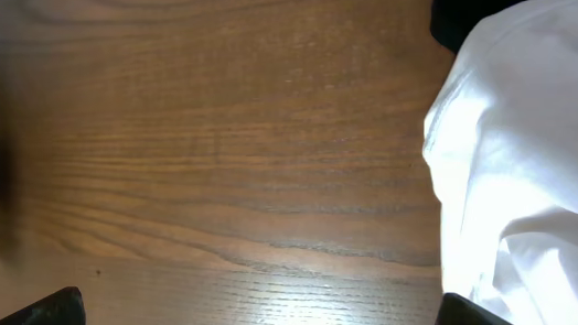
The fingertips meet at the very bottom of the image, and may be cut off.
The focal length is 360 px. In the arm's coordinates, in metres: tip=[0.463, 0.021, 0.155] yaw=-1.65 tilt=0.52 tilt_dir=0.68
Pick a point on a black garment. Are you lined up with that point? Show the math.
Black garment: pixel (460, 8)
Going straight down, the gripper lands at: (348, 227)
Gap right in the picture ≈ 0.063 m
Gap up in the picture ≈ 0.133 m
Picture right, in the arm's axes = (cos(yaw), sin(yaw)) = (cos(-1.65), sin(-1.65)) = (-0.079, -0.997)
Picture up, in the arm's axes = (-sin(yaw), cos(yaw)) = (0.997, -0.079)
Move = gap right × picture right + gap up × picture up = 0.063 × (-0.079, -0.997) + 0.133 × (0.997, -0.079) = (0.128, -0.073) m
Target = tip + move = (0.463, 0.021) + (0.128, -0.073) = (0.591, -0.052) m
Length of the move = √(0.128² + (-0.073)²) = 0.147 m
Lined up (within 0.02 m)? 0.147 ≥ 0.02, so no
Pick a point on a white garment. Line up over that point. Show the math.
White garment: pixel (520, 150)
Going straight down, the gripper lands at: (348, 227)
Gap right in the picture ≈ 0.082 m
Gap up in the picture ≈ 0.050 m
Picture right, in the arm's axes = (cos(yaw), sin(yaw)) = (cos(-1.65), sin(-1.65)) = (-0.079, -0.997)
Picture up, in the arm's axes = (-sin(yaw), cos(yaw)) = (0.997, -0.079)
Move = gap right × picture right + gap up × picture up = 0.082 × (-0.079, -0.997) + 0.050 × (0.997, -0.079) = (0.043, -0.086) m
Target = tip + move = (0.463, 0.021) + (0.043, -0.086) = (0.506, -0.065) m
Length of the move = √(0.043² + (-0.086)²) = 0.096 m
Lined up to begin with (within 0.02 m)? 0.096 ≥ 0.02, so no
